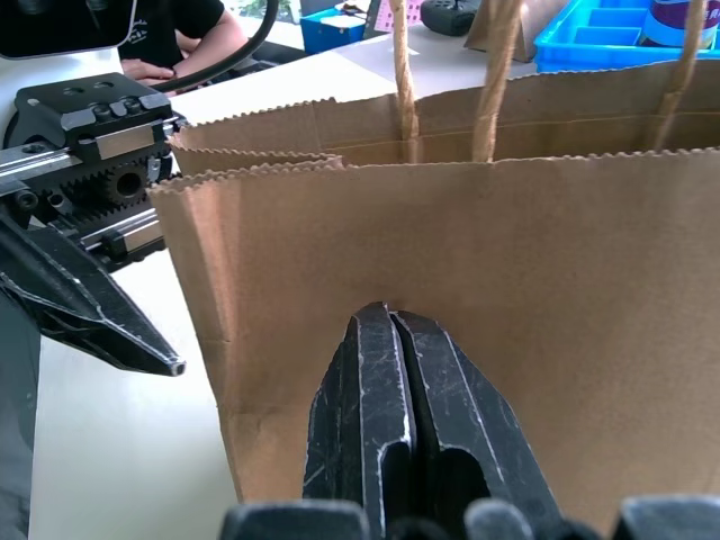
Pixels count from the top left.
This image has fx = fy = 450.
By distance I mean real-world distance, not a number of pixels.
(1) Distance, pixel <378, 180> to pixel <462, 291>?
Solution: 0.030 m
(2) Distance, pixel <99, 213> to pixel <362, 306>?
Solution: 0.098 m
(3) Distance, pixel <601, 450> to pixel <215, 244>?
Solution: 0.103 m
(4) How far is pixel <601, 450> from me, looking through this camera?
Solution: 0.107 m
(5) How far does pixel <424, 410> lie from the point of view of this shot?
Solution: 0.063 m
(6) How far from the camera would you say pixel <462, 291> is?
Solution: 0.096 m
